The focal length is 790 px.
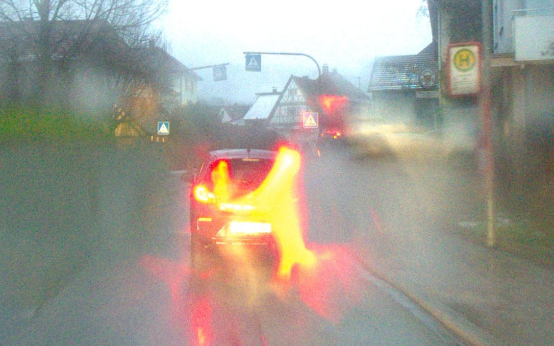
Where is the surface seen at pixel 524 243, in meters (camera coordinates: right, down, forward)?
(3.39, 0.92, 11.18)

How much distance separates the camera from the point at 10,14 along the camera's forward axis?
70.6ft

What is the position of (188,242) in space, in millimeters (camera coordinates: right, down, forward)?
(-1124, 840, 9951)

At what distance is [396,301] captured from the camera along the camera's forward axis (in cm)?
832

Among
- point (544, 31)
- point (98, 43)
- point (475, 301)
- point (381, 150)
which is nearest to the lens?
point (475, 301)

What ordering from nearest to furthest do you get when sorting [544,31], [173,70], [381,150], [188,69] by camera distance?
[544,31], [381,150], [173,70], [188,69]

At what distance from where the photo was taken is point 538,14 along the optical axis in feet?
62.7

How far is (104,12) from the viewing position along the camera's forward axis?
26.2 m

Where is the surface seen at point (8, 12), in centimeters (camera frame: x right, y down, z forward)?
(-858, -486, 2460)

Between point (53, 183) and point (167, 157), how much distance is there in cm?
2870

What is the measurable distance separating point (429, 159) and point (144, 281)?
1730 centimetres

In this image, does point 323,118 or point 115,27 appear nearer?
point 115,27

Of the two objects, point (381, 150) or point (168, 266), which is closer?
point (168, 266)

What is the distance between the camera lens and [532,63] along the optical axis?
63.7 feet

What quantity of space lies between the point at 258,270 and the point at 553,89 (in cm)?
1286

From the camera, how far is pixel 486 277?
9305mm

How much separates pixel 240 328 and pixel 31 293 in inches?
112

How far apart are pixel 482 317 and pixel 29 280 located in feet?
15.6

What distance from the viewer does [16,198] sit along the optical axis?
1861cm

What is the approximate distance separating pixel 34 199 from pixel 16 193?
1.91 meters

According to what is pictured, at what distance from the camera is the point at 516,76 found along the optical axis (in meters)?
20.3

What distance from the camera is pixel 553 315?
7.29 metres

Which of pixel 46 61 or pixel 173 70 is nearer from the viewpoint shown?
pixel 46 61
